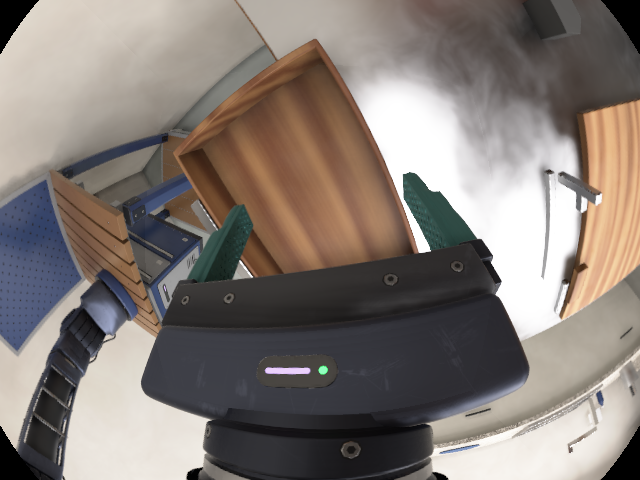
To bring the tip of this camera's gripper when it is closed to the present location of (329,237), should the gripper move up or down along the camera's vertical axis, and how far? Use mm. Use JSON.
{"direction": "down", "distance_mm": 25}

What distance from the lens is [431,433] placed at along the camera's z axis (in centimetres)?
3.5

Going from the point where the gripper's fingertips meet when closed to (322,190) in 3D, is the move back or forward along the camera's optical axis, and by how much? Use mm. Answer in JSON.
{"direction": "forward", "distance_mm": 78}

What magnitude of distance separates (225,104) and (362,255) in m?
0.22

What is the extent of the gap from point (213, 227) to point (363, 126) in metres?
0.19

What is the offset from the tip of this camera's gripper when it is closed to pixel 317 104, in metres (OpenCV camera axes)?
(-0.004, -0.100, 0.033)

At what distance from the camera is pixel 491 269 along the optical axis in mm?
65

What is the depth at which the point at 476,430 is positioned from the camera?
37.77 inches

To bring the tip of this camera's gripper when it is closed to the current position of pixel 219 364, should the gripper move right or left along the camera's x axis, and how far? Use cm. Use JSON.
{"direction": "left", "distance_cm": 2.8}

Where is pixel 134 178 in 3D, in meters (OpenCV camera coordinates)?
(-1.358, -0.450, 1.191)

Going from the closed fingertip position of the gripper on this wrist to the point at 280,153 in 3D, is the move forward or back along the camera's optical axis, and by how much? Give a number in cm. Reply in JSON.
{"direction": "forward", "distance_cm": 6.6}

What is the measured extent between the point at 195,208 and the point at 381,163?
203 mm

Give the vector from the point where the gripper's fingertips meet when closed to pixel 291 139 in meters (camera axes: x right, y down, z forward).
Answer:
(-0.030, -0.073, 0.056)

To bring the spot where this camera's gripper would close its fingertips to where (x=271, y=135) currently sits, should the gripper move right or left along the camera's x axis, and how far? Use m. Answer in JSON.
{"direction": "left", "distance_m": 0.051}

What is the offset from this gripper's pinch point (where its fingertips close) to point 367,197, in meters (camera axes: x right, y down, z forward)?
(0.047, -0.016, 0.072)

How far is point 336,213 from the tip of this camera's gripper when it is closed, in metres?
0.09

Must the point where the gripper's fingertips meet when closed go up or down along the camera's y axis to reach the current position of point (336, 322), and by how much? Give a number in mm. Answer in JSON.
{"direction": "down", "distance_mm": 49}

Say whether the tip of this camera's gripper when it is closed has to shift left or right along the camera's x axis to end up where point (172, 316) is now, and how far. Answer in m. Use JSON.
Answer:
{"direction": "left", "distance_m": 0.055}

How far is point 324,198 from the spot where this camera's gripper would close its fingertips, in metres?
0.08

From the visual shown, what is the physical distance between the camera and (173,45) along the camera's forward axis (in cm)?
41.9
